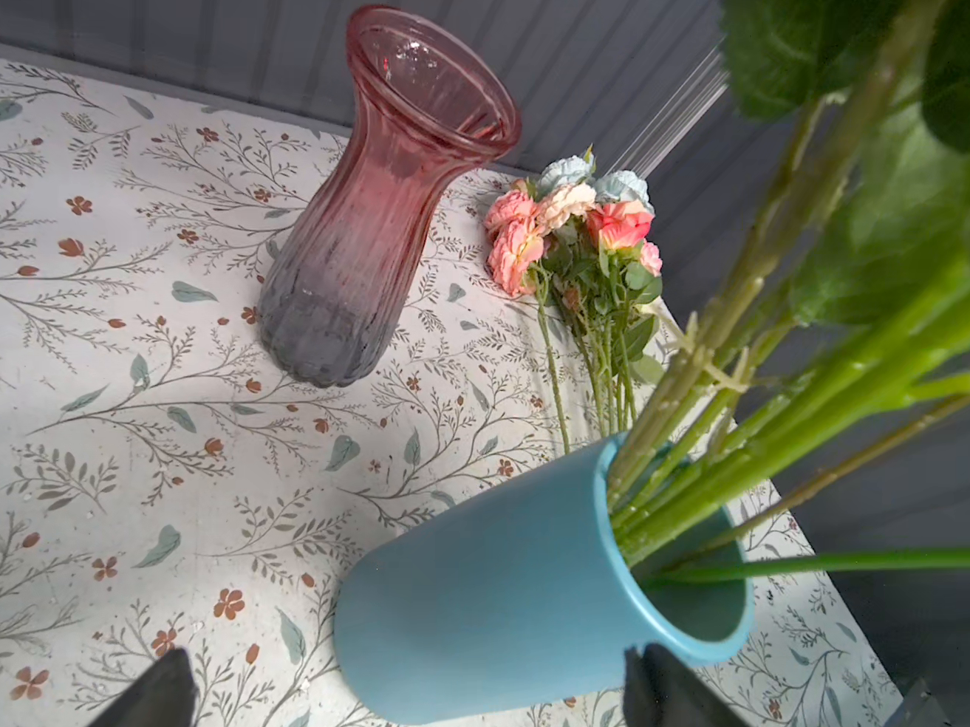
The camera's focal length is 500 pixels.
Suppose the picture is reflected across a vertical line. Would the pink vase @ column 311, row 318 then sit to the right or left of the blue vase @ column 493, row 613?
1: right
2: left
1
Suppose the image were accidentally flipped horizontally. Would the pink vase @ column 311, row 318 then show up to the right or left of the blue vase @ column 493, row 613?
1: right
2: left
1
